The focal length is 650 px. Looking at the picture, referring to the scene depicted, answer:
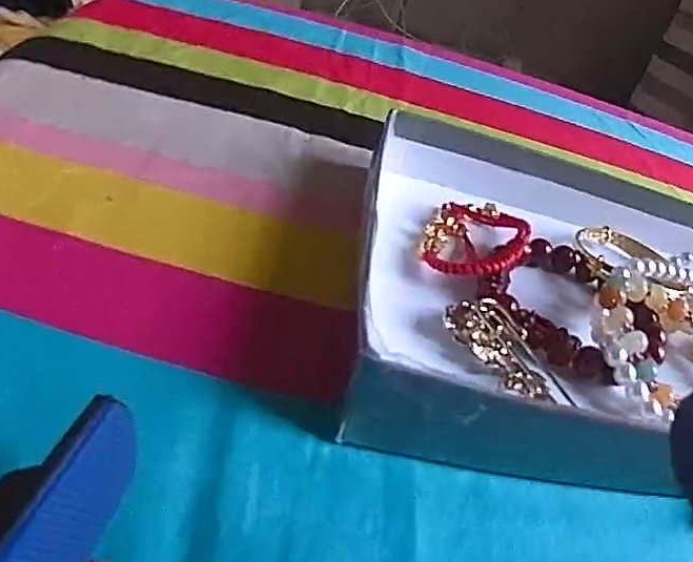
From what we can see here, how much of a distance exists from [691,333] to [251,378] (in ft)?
0.627

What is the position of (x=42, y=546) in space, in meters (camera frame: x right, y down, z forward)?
(-0.043, 0.038, 0.079)

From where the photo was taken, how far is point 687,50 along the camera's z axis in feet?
2.837

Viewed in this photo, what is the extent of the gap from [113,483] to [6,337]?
0.278ft

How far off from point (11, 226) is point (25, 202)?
0.64 inches

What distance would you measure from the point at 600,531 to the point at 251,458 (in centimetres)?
9.9

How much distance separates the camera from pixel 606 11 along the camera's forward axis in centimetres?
110.2

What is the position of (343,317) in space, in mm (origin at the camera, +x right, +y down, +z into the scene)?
(-1, 12, 217)

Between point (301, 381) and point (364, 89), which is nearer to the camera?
point (301, 381)

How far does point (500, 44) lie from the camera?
1157 mm

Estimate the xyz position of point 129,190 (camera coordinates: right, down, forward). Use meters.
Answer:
(-0.085, -0.034, 0.242)

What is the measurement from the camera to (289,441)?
16.9 centimetres

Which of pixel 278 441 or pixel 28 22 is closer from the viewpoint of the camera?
pixel 278 441

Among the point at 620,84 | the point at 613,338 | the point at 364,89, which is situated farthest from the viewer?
the point at 620,84

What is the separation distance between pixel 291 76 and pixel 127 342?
0.249 metres

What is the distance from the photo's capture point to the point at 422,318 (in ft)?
0.724

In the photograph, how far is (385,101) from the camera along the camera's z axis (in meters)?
0.390

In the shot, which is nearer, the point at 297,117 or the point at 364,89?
the point at 297,117

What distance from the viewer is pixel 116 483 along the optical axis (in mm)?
108

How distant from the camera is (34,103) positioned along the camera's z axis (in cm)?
27.6

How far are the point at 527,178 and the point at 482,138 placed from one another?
0.030 metres

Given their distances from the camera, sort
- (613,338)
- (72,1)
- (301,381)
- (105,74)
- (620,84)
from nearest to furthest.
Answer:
(301,381) → (613,338) → (105,74) → (72,1) → (620,84)

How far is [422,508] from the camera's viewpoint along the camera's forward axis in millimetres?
161
